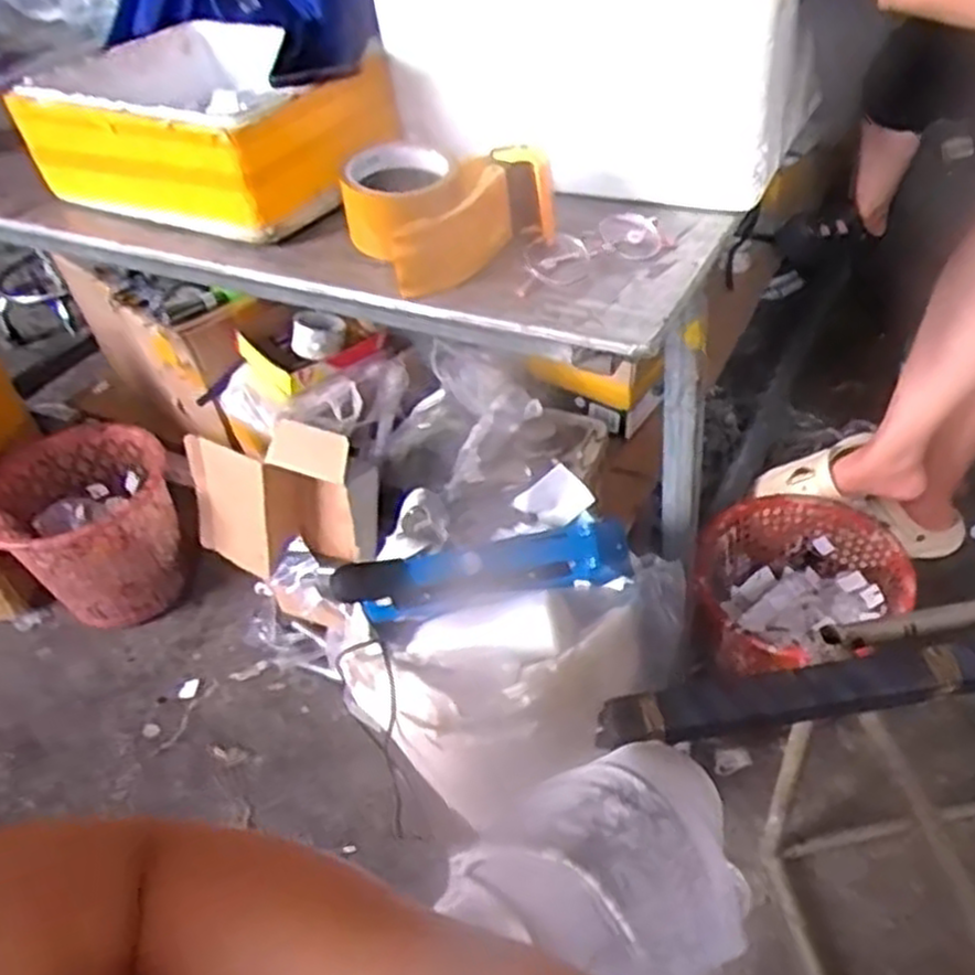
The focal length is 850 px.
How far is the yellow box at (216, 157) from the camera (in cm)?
78.4
